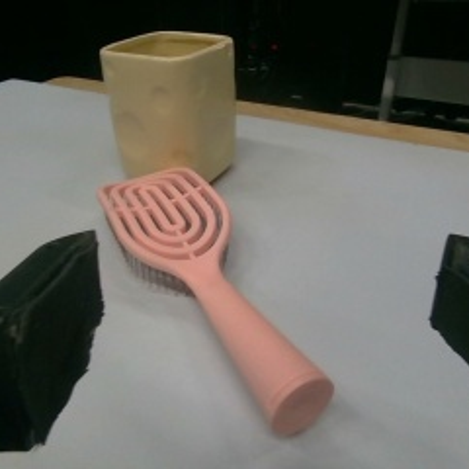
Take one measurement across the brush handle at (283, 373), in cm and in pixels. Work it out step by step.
Actual size: about 7.6 cm
Edge pixels: (234, 288), (312, 423)
Size in pixels = sqrt((312 - 234)^2 + (423 - 288)^2) = 156 px
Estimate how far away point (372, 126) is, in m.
0.508
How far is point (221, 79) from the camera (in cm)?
32.5
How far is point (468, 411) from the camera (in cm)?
19.1
